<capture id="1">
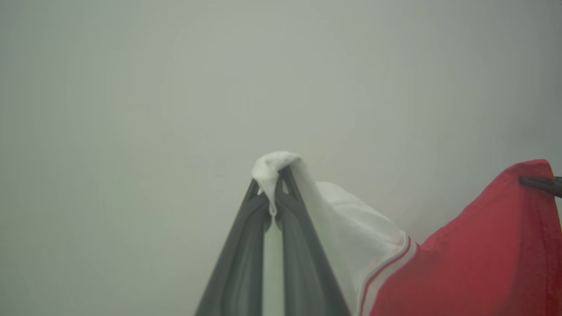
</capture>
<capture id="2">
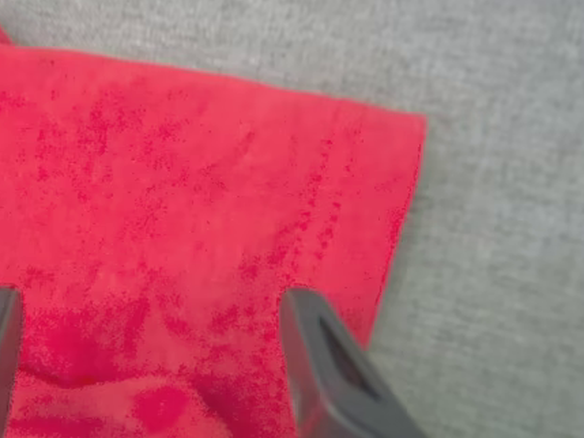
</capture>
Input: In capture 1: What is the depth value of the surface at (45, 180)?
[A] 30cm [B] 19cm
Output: [A] 30cm
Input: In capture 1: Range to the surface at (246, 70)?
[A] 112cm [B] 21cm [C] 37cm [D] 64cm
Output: [C] 37cm
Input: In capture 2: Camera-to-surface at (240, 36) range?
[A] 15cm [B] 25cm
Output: [A] 15cm
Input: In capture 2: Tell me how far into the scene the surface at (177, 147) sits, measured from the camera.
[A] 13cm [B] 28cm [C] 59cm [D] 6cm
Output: [A] 13cm
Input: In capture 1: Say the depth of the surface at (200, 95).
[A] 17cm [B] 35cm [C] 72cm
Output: [B] 35cm
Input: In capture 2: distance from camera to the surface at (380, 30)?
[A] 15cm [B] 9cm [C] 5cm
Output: [A] 15cm
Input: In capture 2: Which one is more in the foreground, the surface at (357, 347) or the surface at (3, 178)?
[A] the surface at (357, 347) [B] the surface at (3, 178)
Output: [A] the surface at (357, 347)
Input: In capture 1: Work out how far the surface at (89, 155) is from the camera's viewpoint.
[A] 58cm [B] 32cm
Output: [B] 32cm
